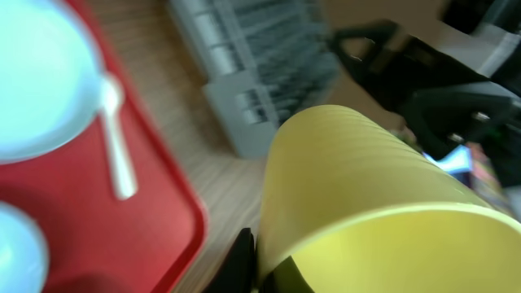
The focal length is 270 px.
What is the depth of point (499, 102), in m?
0.181
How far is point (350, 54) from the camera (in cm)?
26.0
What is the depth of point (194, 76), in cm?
45.4
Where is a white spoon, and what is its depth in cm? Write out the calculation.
Position in the image: (122, 170)
Edge pixels: (107, 73), (126, 199)
Span in pixels = sqrt((126 - 107)^2 + (199 - 73)^2) = 127 px
True span: about 15.6 cm
Distance from the camera = focal length * true span / span in pixels = 270 * 15.6 / 127 = 33.2 cm
